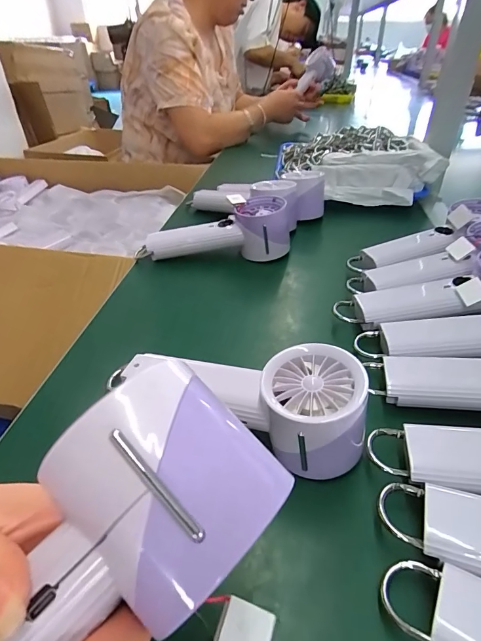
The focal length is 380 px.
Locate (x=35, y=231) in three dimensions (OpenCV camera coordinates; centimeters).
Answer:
(-40.5, -17.6, 75.6)

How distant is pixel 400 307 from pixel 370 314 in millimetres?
28

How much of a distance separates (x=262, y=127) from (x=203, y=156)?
183mm

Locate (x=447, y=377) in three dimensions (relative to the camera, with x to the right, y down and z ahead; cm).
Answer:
(14.7, 4.0, 27.2)

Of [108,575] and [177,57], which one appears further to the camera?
[177,57]

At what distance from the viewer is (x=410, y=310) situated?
1.130 ft

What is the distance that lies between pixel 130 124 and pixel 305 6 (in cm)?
129.3

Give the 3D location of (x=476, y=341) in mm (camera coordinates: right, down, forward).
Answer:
(187, 16, 303)

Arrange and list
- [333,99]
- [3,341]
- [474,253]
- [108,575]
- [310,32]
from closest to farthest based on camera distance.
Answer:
1. [108,575]
2. [474,253]
3. [3,341]
4. [333,99]
5. [310,32]

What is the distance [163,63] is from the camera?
36.32 inches

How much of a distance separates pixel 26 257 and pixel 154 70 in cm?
69.0

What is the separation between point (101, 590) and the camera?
0.356ft

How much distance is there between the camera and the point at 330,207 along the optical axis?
597 millimetres

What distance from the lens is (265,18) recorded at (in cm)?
181.4

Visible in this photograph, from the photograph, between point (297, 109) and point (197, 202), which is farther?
point (297, 109)

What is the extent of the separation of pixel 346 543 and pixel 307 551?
2.2cm

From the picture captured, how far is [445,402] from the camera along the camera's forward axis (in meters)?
0.27

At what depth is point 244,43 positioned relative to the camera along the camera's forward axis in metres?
1.89

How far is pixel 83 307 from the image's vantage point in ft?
1.74

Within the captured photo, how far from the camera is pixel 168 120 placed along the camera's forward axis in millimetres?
1034

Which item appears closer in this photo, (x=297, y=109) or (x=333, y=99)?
(x=297, y=109)

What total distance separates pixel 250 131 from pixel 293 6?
4.511 feet

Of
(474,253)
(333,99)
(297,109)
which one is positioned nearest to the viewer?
(474,253)
